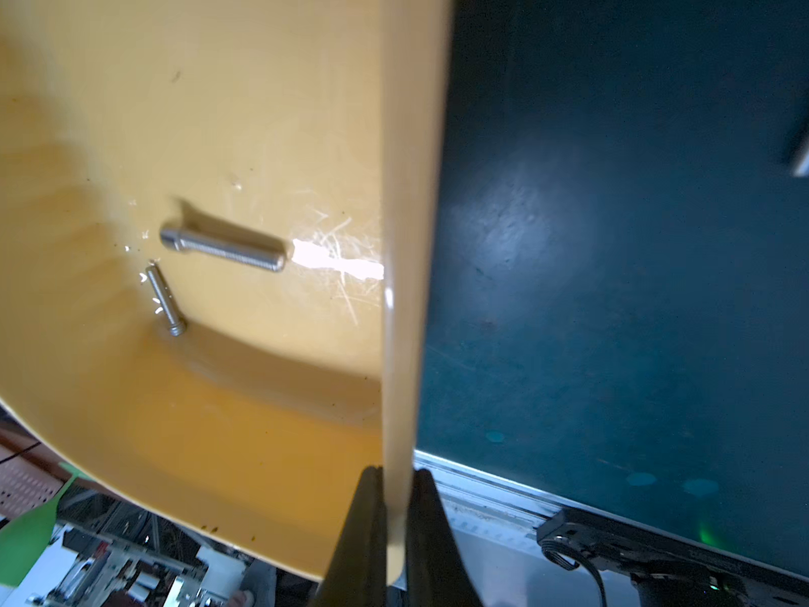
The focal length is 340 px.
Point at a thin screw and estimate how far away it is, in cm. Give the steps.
Pixel: (178, 325)
Edge pixels: (151, 264), (180, 334)
Size in the image = √((180 − 151)² + (334 − 264)²) = 76 px
Actual size ≈ 3.7 cm
Distance = focal length × actual size / size in the image = 340 × 3.7 / 76 = 16.6 cm
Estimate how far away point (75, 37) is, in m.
0.111
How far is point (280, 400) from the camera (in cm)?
17.7
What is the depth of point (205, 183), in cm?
13.0
